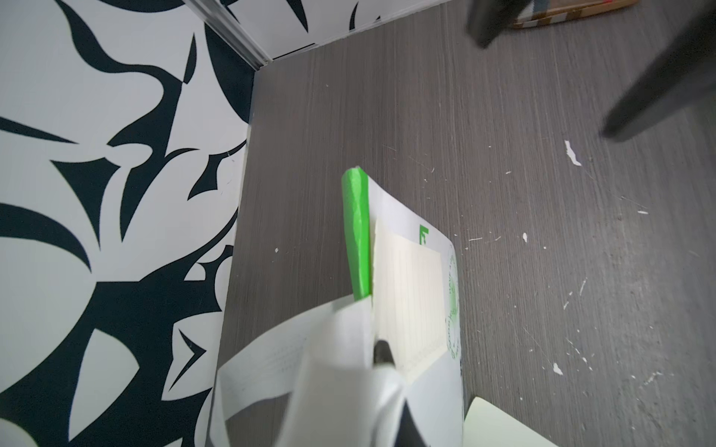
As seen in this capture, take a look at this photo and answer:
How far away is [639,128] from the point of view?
0.07 m

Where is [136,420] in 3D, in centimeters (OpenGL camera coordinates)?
(-32.2, -27.2, -35.4)

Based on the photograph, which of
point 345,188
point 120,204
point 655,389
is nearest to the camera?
point 345,188

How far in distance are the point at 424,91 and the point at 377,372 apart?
410mm

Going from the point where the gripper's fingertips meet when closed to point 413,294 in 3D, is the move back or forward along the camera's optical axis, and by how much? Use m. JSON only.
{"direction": "forward", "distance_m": 0.054}

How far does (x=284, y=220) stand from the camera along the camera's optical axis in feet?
1.49

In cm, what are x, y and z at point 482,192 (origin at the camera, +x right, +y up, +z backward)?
(15.8, 2.9, -33.8)

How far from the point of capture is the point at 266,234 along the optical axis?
1.513ft

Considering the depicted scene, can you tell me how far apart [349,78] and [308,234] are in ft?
0.91

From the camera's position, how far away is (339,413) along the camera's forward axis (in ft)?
0.20

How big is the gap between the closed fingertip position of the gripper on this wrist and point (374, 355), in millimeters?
12

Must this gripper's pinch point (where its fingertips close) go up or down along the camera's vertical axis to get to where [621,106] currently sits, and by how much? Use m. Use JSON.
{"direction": "up", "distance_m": 0.080}

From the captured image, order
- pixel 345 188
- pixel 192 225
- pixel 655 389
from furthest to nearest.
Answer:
pixel 192 225, pixel 655 389, pixel 345 188

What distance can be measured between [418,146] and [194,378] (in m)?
0.52

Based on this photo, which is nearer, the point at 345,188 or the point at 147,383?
the point at 345,188

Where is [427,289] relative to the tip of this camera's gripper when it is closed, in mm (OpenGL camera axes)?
(44, 2, -80)

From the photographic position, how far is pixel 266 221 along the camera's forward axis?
0.47m

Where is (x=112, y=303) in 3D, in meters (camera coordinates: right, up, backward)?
(-0.346, -0.113, -0.343)

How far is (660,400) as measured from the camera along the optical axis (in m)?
0.24

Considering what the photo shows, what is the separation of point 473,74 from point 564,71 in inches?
4.41

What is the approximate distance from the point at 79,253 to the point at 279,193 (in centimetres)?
26.7

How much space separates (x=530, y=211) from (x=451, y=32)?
296 mm

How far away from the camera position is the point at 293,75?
527mm

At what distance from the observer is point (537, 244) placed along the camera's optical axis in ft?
0.99

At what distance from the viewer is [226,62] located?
535 millimetres

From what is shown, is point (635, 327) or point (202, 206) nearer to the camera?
point (635, 327)

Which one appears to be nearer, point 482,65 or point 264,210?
point 482,65
